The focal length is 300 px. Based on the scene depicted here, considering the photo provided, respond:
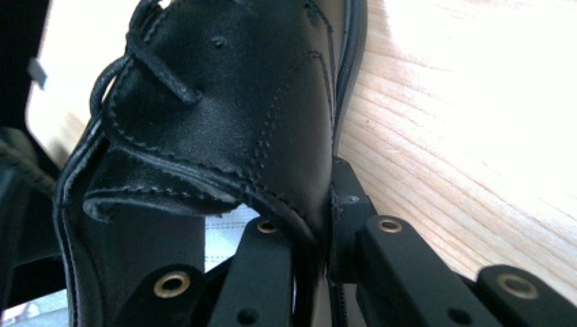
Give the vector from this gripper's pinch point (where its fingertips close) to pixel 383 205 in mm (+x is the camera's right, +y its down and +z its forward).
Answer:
(42, 16, 46)

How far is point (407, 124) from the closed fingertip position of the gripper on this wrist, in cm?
7.1

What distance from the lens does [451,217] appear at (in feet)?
0.466

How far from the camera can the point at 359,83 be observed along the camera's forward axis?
6.46 inches

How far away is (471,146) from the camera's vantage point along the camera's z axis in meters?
0.138

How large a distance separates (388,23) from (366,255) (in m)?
0.134

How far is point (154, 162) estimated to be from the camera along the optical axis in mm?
70

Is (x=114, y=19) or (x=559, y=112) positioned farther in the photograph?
(x=114, y=19)

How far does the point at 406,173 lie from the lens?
0.152m

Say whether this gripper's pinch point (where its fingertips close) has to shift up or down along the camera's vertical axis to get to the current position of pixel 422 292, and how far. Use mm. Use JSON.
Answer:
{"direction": "down", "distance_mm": 16}

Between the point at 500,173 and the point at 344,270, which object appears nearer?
the point at 344,270

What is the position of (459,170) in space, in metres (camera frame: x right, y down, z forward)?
(0.082, 0.004, 0.140)

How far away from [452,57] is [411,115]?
0.105ft

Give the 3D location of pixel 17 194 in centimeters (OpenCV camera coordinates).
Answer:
(-25.2, 2.9, 27.4)

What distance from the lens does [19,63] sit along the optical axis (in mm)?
384

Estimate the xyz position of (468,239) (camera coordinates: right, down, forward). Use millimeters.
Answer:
(85, 36, 138)

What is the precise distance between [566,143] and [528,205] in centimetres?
2.9

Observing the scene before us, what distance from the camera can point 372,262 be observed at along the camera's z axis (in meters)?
0.066

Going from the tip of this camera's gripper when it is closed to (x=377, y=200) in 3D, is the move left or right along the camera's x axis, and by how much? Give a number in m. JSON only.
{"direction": "right", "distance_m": 0.040}

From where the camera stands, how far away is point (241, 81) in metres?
0.081

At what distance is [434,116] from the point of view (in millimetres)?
145

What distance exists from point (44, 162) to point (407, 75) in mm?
420

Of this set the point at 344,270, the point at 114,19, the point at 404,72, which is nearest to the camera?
the point at 344,270

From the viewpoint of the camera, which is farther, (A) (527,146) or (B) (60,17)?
(B) (60,17)

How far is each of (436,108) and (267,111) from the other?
0.104m

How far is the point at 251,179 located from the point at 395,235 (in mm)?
36

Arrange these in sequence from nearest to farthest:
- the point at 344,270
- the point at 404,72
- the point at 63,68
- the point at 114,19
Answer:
the point at 344,270
the point at 404,72
the point at 114,19
the point at 63,68
